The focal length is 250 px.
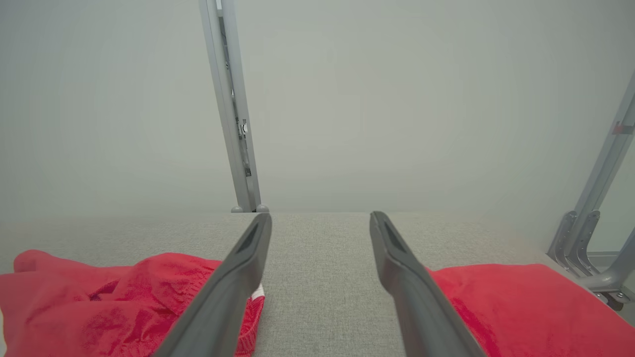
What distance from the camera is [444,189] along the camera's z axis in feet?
2.41

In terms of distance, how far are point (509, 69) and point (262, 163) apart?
698mm

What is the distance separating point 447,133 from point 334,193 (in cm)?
36.0

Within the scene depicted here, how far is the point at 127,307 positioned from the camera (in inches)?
8.13

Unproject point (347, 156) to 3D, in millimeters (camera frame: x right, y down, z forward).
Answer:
(88, -64, 710)

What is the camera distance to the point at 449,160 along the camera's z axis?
0.70 m

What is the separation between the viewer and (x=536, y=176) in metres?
0.70

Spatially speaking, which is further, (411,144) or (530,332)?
(411,144)

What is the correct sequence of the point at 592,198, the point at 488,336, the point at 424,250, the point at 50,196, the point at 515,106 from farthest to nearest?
the point at 50,196 → the point at 592,198 → the point at 515,106 → the point at 424,250 → the point at 488,336

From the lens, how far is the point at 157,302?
22.7cm

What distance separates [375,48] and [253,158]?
0.44 metres

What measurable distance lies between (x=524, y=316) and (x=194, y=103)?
0.76 metres

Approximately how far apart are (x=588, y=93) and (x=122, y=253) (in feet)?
3.54

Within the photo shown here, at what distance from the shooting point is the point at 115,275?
0.881 ft

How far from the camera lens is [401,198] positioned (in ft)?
2.47

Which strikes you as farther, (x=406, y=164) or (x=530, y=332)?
(x=406, y=164)

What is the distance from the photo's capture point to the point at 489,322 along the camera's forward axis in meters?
0.21

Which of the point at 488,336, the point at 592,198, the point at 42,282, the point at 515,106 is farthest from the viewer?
the point at 592,198

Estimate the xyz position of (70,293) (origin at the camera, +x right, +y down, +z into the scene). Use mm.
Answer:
(-240, 111, 228)

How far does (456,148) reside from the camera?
0.68 metres

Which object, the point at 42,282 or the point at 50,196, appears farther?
the point at 50,196

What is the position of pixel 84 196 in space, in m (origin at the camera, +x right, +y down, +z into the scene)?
(-0.778, 0.058, 0.796)

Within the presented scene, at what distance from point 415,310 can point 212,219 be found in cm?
45.0
